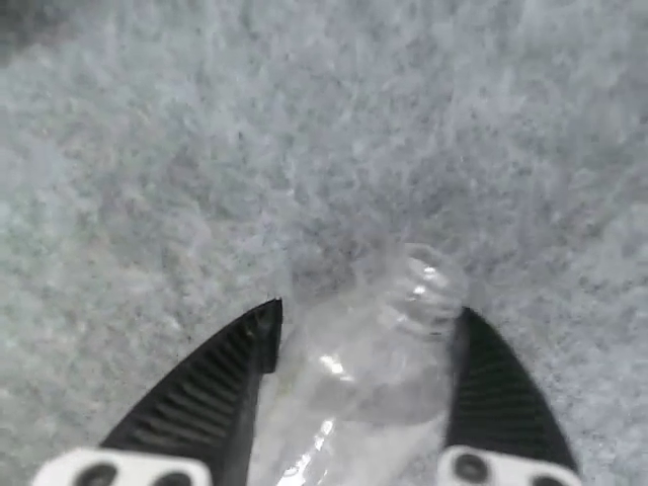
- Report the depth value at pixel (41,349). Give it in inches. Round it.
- 6 in.
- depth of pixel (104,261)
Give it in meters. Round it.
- 0.13 m.
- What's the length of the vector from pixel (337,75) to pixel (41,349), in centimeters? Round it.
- 13 cm.
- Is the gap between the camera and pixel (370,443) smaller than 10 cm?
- No.
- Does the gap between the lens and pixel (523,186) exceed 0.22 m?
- No.
